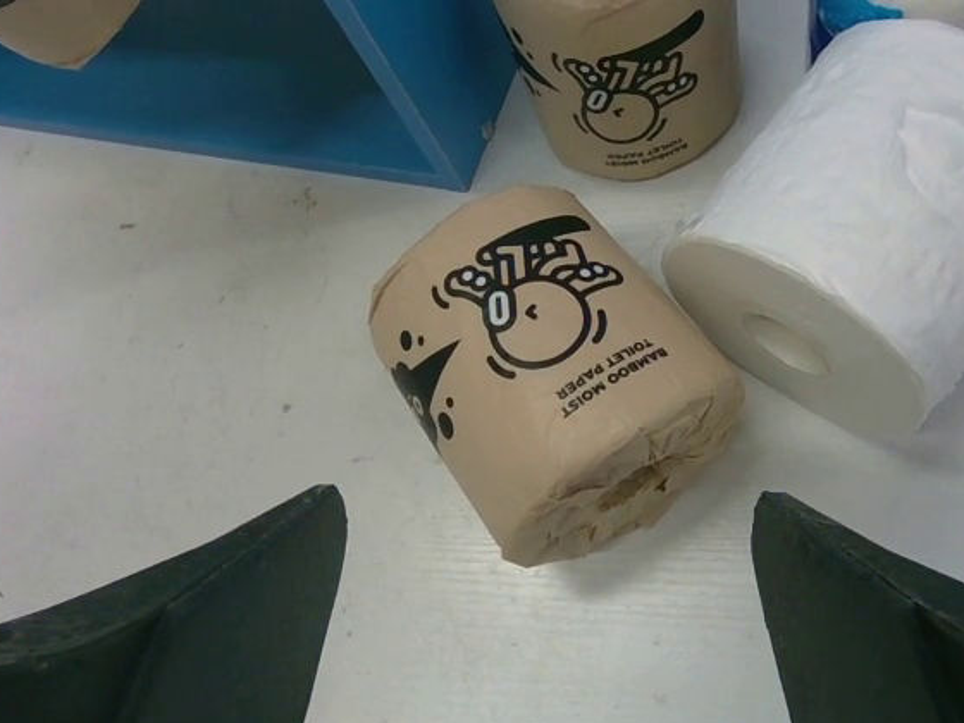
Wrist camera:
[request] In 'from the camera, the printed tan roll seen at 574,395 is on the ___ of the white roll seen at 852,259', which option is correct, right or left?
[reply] left
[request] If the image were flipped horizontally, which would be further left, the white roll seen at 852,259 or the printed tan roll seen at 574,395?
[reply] the white roll
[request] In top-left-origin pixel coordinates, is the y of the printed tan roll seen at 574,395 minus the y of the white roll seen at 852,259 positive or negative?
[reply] positive
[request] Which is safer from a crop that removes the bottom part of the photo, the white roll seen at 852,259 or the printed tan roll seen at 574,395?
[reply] the white roll
